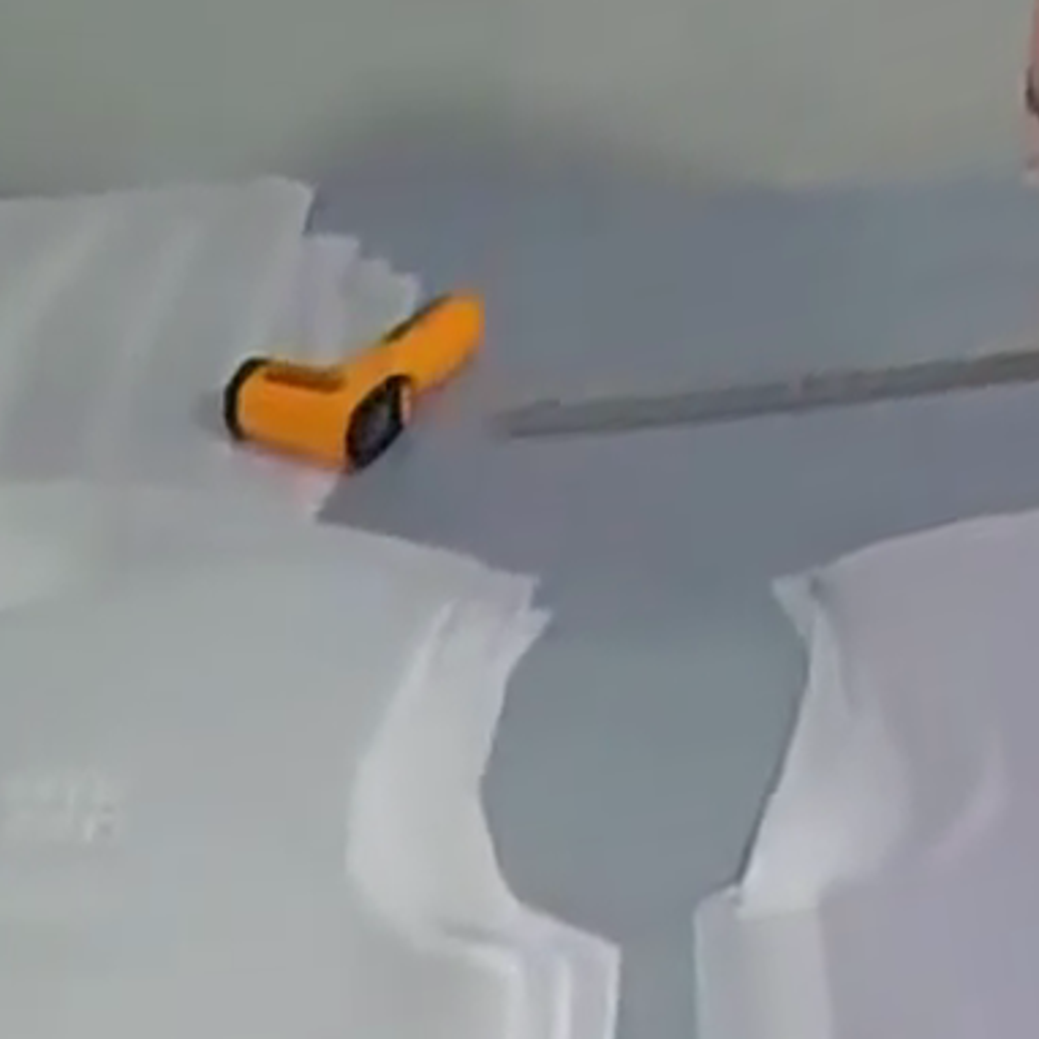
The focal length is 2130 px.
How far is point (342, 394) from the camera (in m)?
1.11
